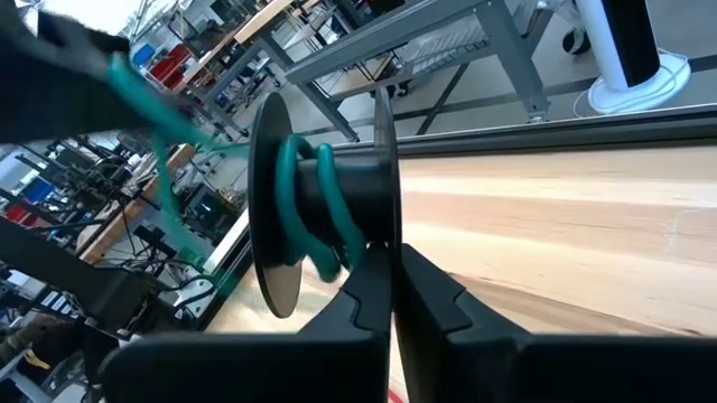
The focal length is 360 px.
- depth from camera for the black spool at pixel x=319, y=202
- Seen from the camera, the black spool at pixel x=319, y=202 lies at a depth of 4.4 in.
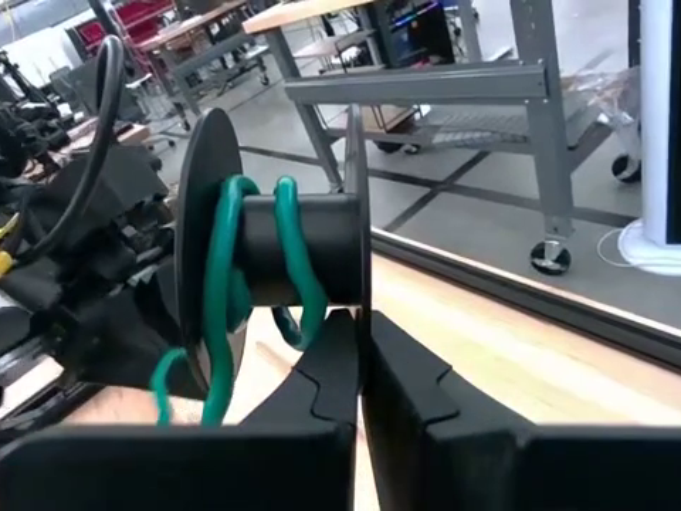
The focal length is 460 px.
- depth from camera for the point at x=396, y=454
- Seen from the camera, the point at x=396, y=454 lies at a depth of 2.9 in.
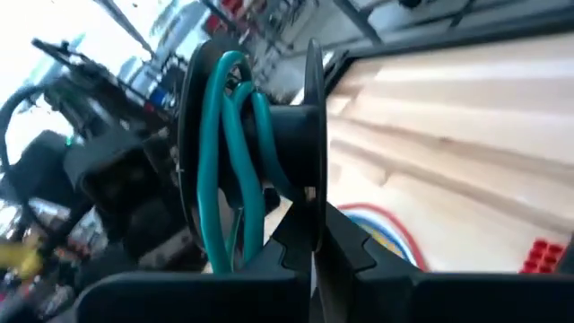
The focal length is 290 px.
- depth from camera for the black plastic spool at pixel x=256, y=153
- Seen from the camera, the black plastic spool at pixel x=256, y=153 lies at a depth of 3.8 in.
